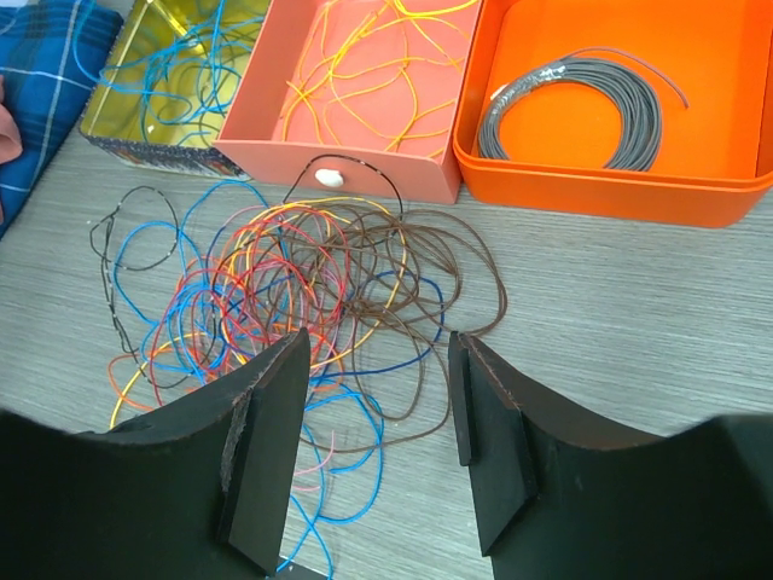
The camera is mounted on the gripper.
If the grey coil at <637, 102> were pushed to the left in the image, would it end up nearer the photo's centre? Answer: Yes
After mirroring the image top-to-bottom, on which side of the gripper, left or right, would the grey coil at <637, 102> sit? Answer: Right
